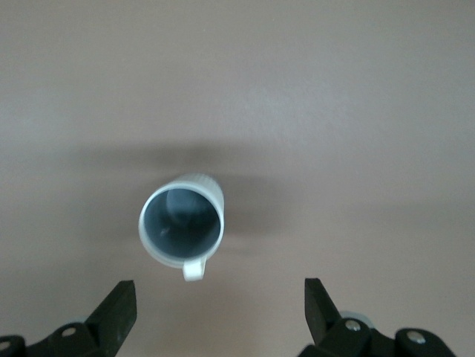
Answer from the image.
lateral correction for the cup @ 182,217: left
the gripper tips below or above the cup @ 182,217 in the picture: below
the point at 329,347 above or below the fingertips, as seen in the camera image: below
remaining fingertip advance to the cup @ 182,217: 210 mm
